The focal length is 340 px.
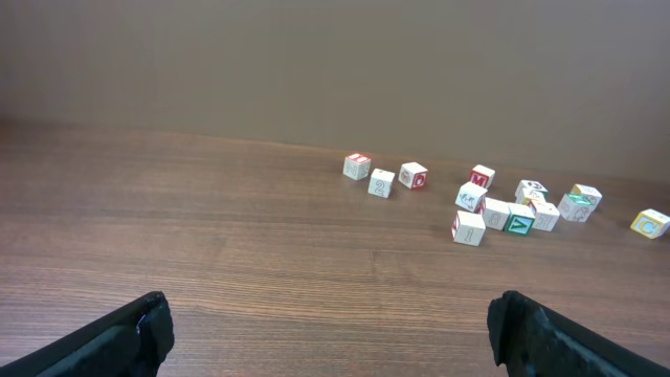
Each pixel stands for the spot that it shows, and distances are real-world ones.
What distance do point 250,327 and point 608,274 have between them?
0.414 metres

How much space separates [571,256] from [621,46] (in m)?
0.382

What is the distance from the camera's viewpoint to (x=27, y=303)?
0.278 metres

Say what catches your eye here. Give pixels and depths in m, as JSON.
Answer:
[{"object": "red-printed cube", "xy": [356, 165], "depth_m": 0.523}, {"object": "teal-printed cube", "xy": [520, 221], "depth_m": 0.444}]

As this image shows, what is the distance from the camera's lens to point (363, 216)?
44.7cm

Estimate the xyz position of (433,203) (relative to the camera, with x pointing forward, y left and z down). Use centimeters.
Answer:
(50.0, -14.4, 2.1)

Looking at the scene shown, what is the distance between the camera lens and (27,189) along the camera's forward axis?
1.357 feet

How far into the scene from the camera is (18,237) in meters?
0.341

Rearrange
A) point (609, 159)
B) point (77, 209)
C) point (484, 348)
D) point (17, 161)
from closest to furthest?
point (484, 348) < point (77, 209) < point (17, 161) < point (609, 159)

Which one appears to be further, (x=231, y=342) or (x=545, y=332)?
(x=231, y=342)

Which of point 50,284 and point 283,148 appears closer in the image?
point 50,284

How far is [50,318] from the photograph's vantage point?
26.7cm

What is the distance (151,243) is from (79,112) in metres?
0.396

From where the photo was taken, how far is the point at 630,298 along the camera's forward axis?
36.8 centimetres

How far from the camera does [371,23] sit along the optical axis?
0.527 m

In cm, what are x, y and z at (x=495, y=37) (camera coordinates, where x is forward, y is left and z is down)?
(54.0, -25.6, -24.3)

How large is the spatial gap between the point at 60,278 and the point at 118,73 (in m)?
0.389

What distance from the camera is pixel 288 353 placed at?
0.875 feet
